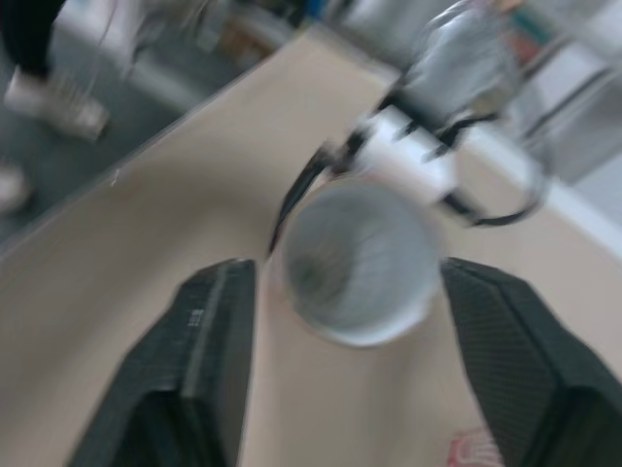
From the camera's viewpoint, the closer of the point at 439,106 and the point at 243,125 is the point at 439,106.
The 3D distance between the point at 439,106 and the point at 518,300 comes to 176 mm.
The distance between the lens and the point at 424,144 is 221 mm.
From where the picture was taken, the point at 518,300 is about 71 mm away.
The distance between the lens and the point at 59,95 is 1013 mm.
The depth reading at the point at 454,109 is 222 mm.
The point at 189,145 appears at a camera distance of 303 mm.
